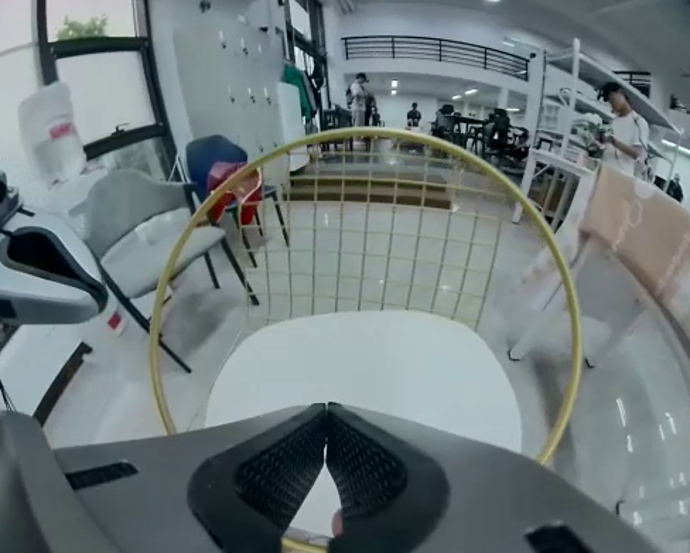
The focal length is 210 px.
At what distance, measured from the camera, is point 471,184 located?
2.389 metres

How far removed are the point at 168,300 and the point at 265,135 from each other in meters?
1.683

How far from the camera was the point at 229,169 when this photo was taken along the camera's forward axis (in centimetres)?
119.7

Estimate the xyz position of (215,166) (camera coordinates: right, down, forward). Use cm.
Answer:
(-78.6, -70.9, 113.2)

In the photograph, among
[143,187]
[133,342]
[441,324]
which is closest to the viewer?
[441,324]

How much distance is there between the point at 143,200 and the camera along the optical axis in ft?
2.211

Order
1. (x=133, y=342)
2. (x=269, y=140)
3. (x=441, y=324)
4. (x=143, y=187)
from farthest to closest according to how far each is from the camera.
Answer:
1. (x=269, y=140)
2. (x=133, y=342)
3. (x=143, y=187)
4. (x=441, y=324)

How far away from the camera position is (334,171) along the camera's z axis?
2548 millimetres

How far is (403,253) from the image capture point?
1.418 metres

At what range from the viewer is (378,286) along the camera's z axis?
46.75 inches

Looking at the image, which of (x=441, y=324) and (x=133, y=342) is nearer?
(x=441, y=324)

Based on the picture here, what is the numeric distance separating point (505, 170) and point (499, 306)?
9.802ft

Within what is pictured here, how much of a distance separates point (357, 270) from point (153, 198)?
1.111 m

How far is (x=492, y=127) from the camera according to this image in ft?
10.590

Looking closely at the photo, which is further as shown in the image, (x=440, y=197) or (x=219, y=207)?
(x=440, y=197)

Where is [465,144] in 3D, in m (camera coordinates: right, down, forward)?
(2.221, -2.428, 3.409)

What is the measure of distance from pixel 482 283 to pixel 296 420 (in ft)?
4.451

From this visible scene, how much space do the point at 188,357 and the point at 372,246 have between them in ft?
4.170

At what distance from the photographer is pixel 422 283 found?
3.907ft

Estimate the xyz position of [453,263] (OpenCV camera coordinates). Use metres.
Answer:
(0.694, -0.090, 1.313)

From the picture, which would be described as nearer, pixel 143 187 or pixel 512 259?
pixel 143 187

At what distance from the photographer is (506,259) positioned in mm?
1359

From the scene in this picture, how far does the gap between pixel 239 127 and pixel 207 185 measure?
717 mm
